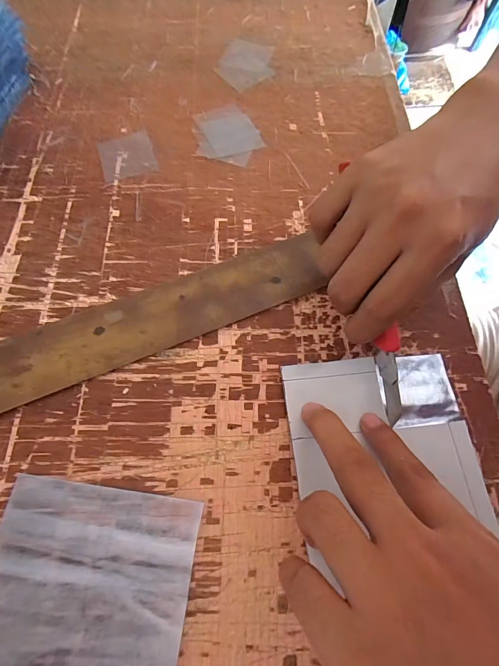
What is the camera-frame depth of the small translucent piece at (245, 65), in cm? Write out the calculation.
Edges: (217, 71), (273, 71)
Actual size across the view ≈ 5.7 cm
Apparent size = 273 − 217 = 56 px
Focal length ≈ 340 px
Depth = focal length × actual size ÷ apparent size = 340 × 5.7 ÷ 56 = 34.6 cm
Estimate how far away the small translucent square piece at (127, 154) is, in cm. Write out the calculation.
Edges: (101, 165), (153, 150)
Actual size across the view ≈ 4.7 cm
Apparent size = √((153 − 101)² + (165 − 150)²) = 54 px
Depth = focal length × actual size ÷ apparent size = 340 × 4.7 ÷ 54 = 29.6 cm
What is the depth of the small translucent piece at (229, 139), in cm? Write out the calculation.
Edges: (197, 143), (264, 143)
Actual size across the view ≈ 6.0 cm
Apparent size = 264 − 197 = 67 px
Depth = focal length × actual size ÷ apparent size = 340 × 6.0 ÷ 67 = 30.4 cm
